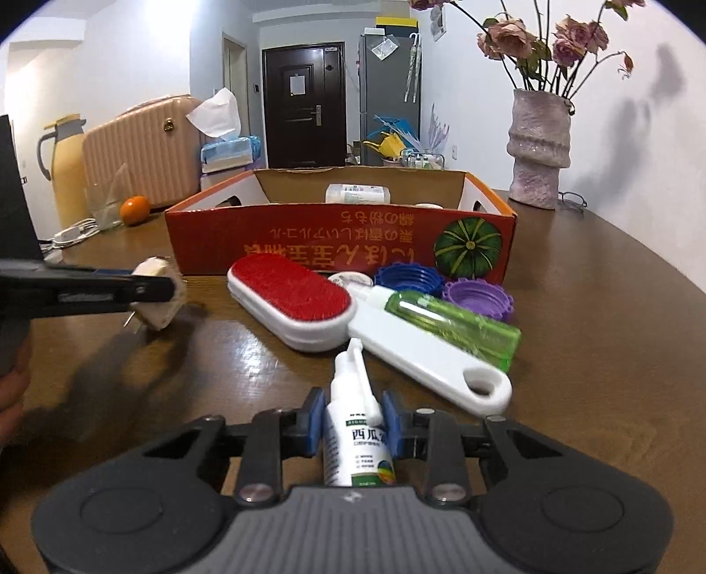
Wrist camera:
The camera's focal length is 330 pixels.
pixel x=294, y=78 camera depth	364.6 centimetres
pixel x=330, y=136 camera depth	416.1 centimetres
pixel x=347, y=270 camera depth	28.8 centimetres
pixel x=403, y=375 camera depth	19.2 centimetres
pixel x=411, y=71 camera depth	232.0 centimetres
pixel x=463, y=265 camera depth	26.8 centimetres
